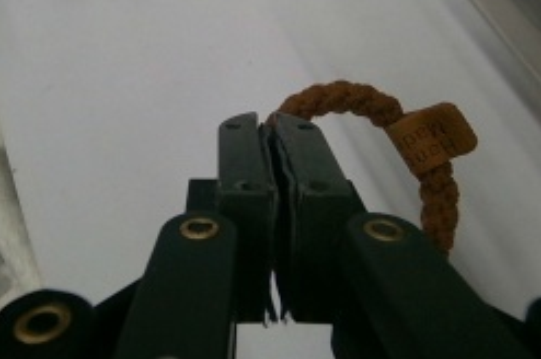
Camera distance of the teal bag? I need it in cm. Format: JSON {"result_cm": null}
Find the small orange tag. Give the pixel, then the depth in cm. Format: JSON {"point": [434, 141], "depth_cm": 9.3}
